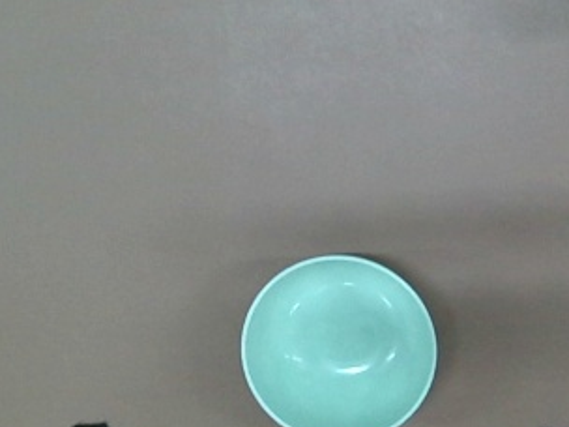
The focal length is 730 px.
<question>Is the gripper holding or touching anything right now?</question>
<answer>Nothing can be seen being held or touched by the gripper.</answer>
<question>Can you tell how far point (30, 152) is from the camera? Answer in inches.</question>
<answer>Maybe 22.6 inches.</answer>
<question>Estimate how far from the lens the green bowl seen at (339, 349) is. Answer in inches.</question>
<answer>About 21.6 inches from the camera.</answer>
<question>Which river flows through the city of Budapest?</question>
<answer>The Danube</answer>
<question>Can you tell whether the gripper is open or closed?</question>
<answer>No, it can't be seen clearly.</answer>
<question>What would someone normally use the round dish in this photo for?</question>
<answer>It is normally used for holding or serving food.</answer>
